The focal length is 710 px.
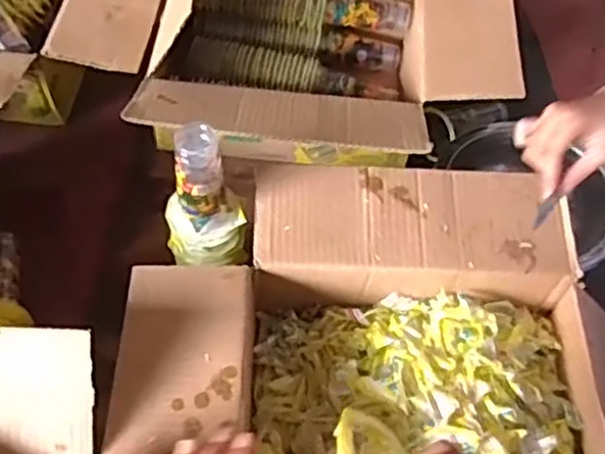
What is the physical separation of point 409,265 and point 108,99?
505mm

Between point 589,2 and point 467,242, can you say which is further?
point 589,2

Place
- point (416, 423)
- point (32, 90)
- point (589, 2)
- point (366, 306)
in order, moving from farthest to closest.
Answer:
point (589, 2), point (32, 90), point (366, 306), point (416, 423)

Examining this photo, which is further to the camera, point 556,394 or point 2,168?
point 2,168

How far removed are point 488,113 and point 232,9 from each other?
378 mm

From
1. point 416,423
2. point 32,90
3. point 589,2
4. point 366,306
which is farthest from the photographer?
point 589,2

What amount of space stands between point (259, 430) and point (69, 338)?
0.741ft

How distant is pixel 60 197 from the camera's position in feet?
2.940

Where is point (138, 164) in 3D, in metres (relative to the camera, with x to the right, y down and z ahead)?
(-0.210, -0.079, 0.908)

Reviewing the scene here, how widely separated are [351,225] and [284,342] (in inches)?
5.65

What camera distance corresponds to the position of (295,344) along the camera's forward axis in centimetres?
75.6

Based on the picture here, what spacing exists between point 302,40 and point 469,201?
0.376 m

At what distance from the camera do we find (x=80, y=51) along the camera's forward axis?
2.886ft

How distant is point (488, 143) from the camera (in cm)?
92.5

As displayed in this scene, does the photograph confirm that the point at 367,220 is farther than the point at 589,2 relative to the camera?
No

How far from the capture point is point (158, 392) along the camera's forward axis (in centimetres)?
64.1

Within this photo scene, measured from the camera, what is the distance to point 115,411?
0.633 metres

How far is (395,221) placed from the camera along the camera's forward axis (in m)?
0.747

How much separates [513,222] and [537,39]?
0.475 meters

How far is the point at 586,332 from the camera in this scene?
714mm

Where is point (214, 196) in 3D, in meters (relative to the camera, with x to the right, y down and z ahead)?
(-0.087, -0.030, 0.702)

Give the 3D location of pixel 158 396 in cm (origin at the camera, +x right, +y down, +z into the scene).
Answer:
(-13.0, 15.3, 63.8)

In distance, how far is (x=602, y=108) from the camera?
0.664 meters
